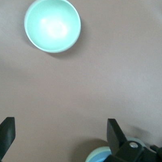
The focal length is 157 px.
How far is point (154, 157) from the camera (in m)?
0.099
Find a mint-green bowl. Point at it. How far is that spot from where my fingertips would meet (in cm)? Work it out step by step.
Where the fingertips would meet: pixel (61, 126), depth: about 16.4 cm
Mint-green bowl: pixel (52, 24), depth: about 42.6 cm
Forward = object depth - fingertip depth = 42.6 - 16.4 = 26.2 cm
Right of the fingertips: about -4.0 cm
Down from the fingertips: about -18.0 cm
Distance = sqrt(forward^2 + right^2 + down^2) = sqrt(26.2^2 + (-4.0)^2 + (-18.0)^2) = 32.0 cm
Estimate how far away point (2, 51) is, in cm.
43.2
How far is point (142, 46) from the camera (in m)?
0.449
